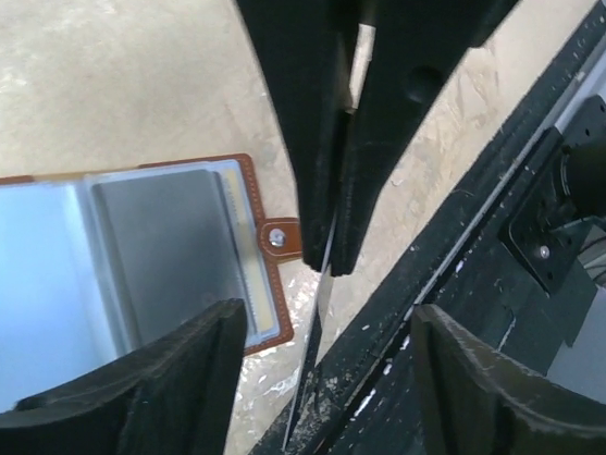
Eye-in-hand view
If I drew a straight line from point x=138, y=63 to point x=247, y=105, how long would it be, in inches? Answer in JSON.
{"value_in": 2.3}
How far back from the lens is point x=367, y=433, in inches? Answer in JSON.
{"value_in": 10.4}
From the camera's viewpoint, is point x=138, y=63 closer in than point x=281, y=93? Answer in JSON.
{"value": false}
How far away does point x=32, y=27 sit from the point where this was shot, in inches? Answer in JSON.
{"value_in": 8.9}
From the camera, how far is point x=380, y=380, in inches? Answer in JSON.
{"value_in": 10.7}
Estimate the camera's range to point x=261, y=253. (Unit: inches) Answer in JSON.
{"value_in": 9.7}
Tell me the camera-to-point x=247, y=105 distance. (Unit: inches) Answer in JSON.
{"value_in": 10.5}
